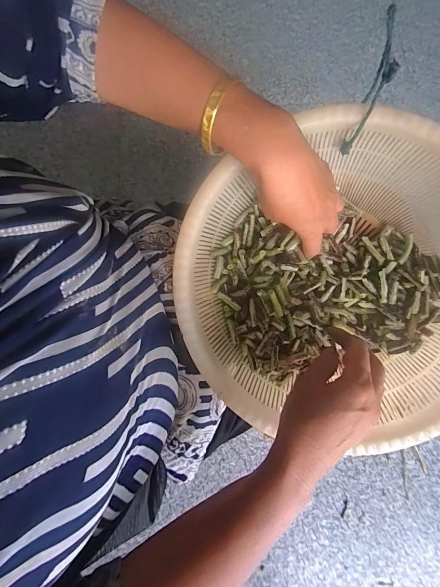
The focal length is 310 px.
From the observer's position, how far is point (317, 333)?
1.247 ft

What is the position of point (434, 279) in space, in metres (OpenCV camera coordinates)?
(0.230, -0.017, 0.326)

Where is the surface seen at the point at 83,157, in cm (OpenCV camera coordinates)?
(-35.2, -36.0, 79.1)

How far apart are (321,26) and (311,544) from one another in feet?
4.250

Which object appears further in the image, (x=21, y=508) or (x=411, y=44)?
(x=411, y=44)

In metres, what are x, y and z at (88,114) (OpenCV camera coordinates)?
(-0.348, -0.482, 0.797)

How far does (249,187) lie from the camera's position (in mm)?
334

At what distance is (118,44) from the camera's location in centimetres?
20.1

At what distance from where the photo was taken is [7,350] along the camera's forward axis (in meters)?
0.155

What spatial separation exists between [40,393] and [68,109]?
887mm

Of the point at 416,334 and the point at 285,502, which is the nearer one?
the point at 285,502

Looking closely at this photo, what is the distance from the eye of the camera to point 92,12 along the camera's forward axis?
0.629 feet

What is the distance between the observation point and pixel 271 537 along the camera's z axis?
238 mm

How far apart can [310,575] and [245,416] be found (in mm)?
588

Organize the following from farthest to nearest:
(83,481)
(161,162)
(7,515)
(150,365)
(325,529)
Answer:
(161,162) > (325,529) > (150,365) > (83,481) > (7,515)

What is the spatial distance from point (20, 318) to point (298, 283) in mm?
266

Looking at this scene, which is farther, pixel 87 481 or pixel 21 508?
pixel 87 481

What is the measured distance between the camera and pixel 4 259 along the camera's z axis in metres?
0.158

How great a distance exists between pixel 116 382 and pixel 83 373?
2.7cm

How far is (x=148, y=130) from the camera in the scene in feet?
2.603

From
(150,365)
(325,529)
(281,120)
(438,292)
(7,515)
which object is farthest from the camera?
(325,529)

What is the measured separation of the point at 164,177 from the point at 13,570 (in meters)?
0.758

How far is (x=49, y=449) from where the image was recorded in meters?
0.170
